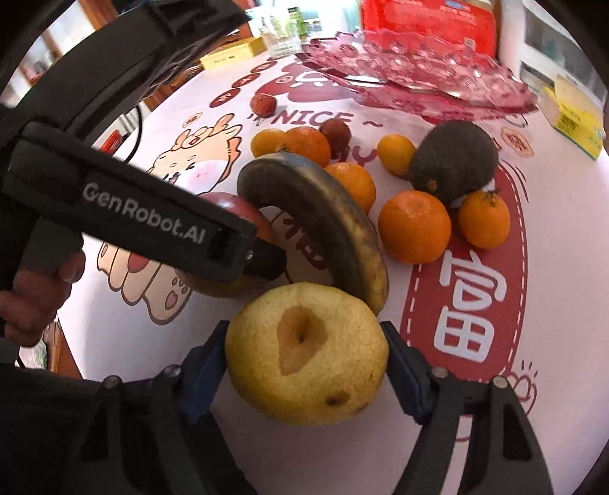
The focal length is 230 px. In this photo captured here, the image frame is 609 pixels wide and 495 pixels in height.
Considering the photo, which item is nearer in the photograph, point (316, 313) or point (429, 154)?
point (316, 313)

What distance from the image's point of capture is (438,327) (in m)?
0.121

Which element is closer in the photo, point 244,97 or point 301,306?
point 301,306

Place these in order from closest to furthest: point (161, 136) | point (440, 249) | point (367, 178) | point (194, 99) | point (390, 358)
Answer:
point (390, 358)
point (440, 249)
point (367, 178)
point (161, 136)
point (194, 99)

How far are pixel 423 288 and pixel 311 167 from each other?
9.8 centimetres

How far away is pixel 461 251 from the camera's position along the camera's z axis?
0.134 m

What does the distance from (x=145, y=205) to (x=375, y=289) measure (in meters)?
0.099

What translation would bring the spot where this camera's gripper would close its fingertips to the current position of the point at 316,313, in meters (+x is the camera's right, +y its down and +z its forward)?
(0.003, -0.016, -0.040)

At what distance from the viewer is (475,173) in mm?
110

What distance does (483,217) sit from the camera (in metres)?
0.110

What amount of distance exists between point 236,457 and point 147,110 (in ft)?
5.177

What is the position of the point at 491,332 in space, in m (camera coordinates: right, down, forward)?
(0.119, 0.045, 0.109)

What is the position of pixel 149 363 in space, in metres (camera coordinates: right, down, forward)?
(-0.131, 0.086, 0.151)

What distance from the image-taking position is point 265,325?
88 millimetres

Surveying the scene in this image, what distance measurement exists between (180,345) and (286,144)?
172 mm

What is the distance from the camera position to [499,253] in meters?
0.126

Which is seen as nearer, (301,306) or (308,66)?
(301,306)

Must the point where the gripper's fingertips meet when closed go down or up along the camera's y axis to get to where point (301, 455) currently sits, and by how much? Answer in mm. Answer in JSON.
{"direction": "down", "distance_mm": 83}

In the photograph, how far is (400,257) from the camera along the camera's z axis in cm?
12.8

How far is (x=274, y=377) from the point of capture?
0.254 feet

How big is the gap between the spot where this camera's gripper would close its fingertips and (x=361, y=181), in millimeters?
92

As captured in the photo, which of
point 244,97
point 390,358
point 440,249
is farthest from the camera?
point 244,97

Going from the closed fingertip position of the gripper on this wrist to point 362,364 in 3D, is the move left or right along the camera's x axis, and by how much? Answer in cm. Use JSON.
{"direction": "right", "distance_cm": 2.0}

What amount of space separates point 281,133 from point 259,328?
16.8 centimetres

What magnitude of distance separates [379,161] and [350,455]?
0.219 m

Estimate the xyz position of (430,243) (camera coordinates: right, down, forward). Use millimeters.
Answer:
(68, -10, 113)

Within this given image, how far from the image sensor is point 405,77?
23.3cm
